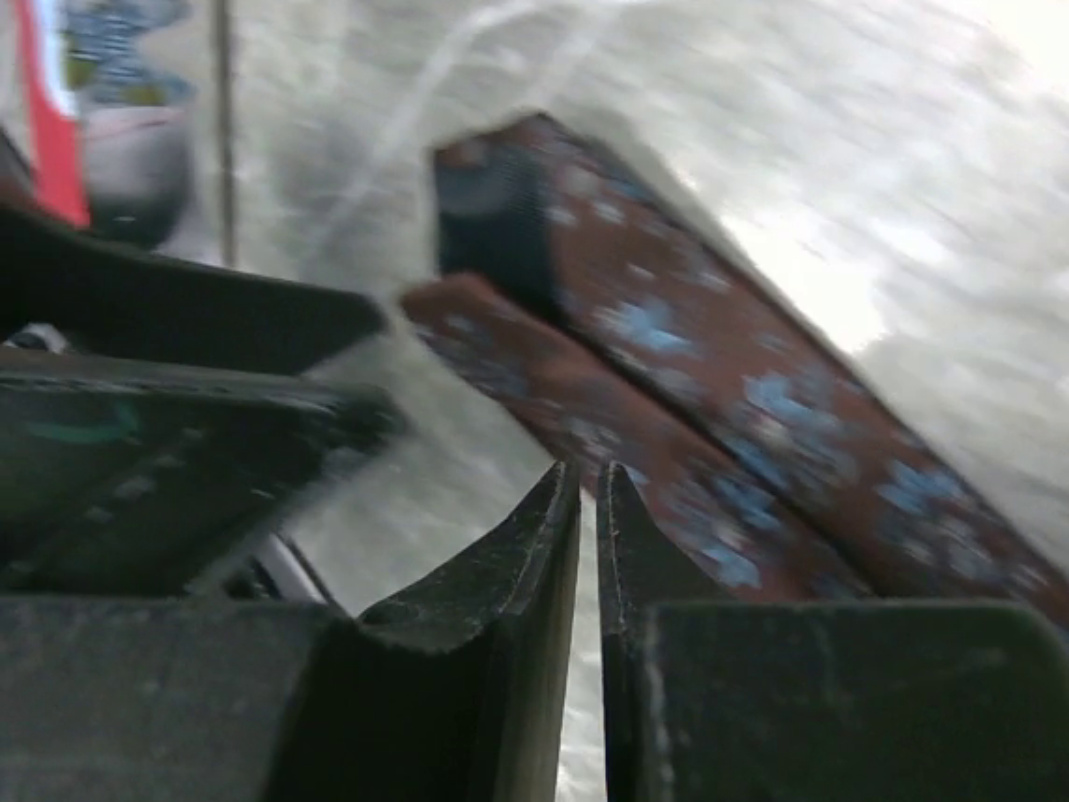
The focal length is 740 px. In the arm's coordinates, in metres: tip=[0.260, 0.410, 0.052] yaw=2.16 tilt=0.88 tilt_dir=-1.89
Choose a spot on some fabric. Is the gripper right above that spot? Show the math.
Fabric: at (641, 356)
Spot straight below the gripper: (660, 447)
Gap right in the picture ≈ -0.006 m
Gap up in the picture ≈ 0.021 m
Picture right, in the arm's axes = (cos(yaw), sin(yaw)) = (cos(2.16), sin(2.16)) = (-0.556, 0.831)
Picture up, in the arm's axes = (-sin(yaw), cos(yaw)) = (-0.831, -0.556)
Move = gap right * picture right + gap up * picture up = -0.006 * (-0.556, 0.831) + 0.021 * (-0.831, -0.556) = (-0.014, -0.017) m
New position = tip + move = (0.260, 0.410) + (-0.014, -0.017) = (0.246, 0.393) m
Distance to move = sqrt((-0.014)^2 + (-0.017)^2) = 0.022 m
Lined up (within 0.02 m)? 0.022 >= 0.02, so no
